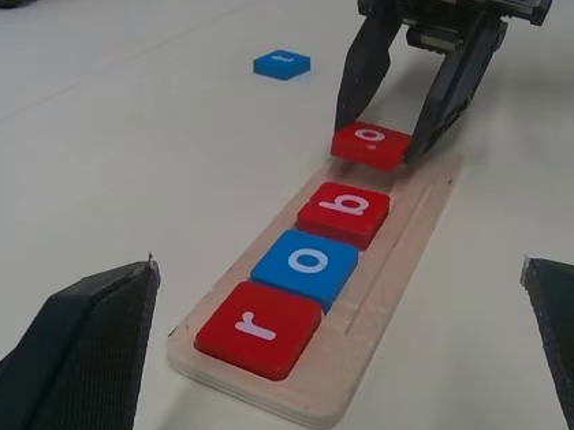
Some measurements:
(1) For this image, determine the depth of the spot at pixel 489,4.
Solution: approximately 24.5 cm
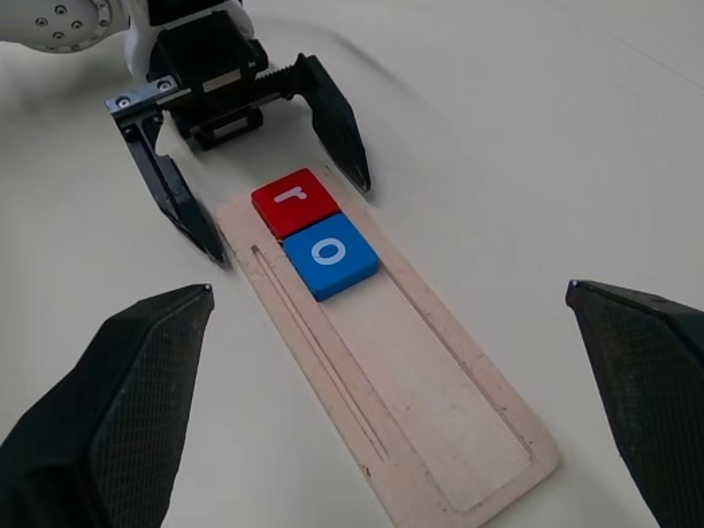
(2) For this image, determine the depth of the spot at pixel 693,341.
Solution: approximately 7.1 cm
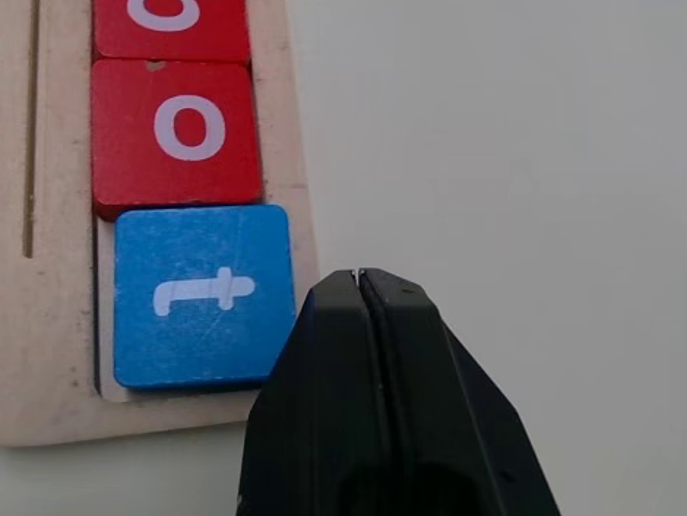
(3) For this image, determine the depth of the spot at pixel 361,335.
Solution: approximately 7.3 cm
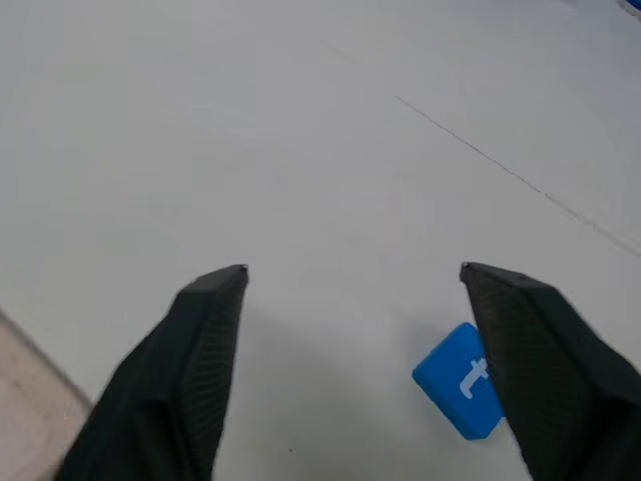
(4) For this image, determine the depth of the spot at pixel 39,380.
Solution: approximately 12.8 cm
